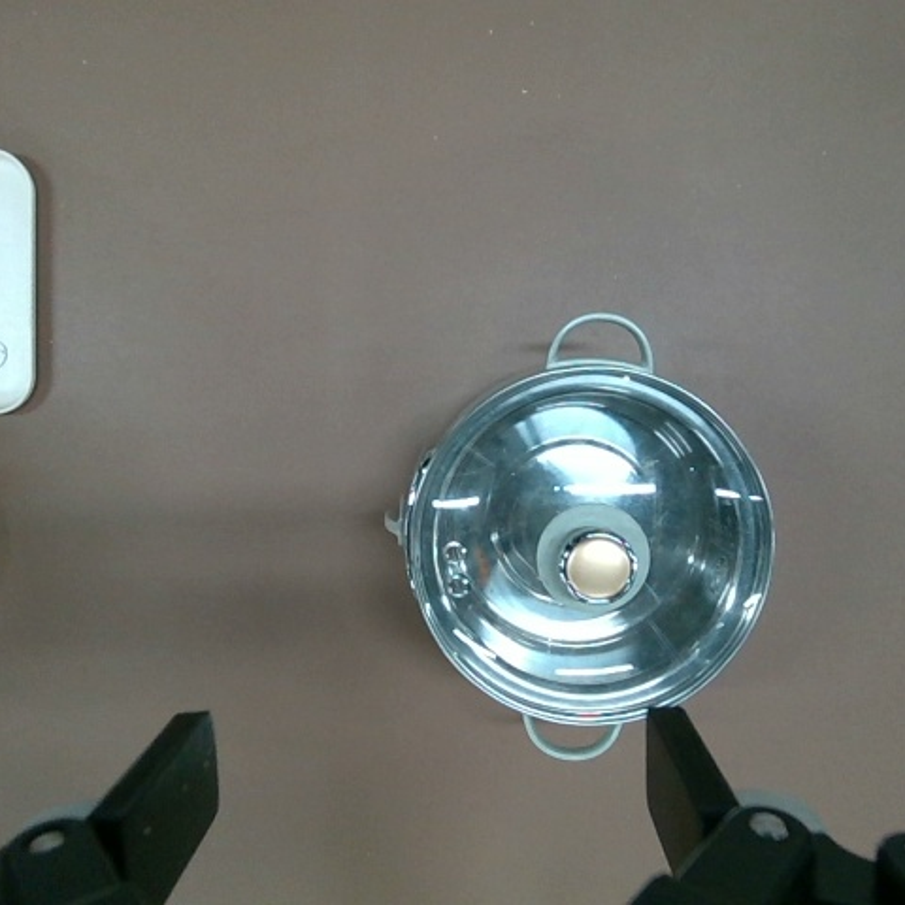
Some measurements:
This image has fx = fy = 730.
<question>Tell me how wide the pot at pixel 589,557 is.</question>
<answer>approximately 23.9 cm</answer>
